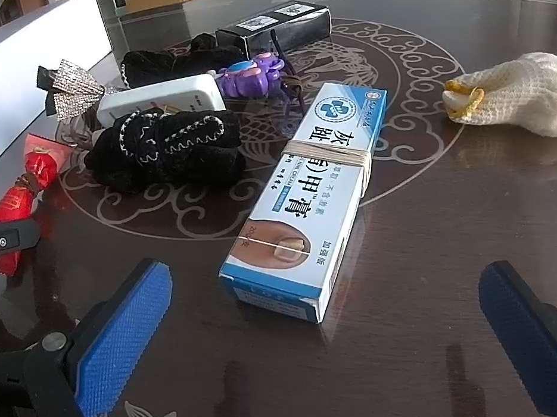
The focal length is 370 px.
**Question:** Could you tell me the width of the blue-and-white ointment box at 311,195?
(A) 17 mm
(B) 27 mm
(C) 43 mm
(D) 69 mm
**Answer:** (C)

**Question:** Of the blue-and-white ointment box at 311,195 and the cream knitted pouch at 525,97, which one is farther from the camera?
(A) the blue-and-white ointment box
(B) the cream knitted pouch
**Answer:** (B)

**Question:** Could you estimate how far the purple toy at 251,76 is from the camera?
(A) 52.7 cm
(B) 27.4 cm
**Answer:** (B)

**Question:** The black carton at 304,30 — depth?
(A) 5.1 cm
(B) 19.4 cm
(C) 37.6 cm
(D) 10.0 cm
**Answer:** (C)

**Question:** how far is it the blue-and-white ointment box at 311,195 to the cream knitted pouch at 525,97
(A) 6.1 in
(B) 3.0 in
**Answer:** (A)

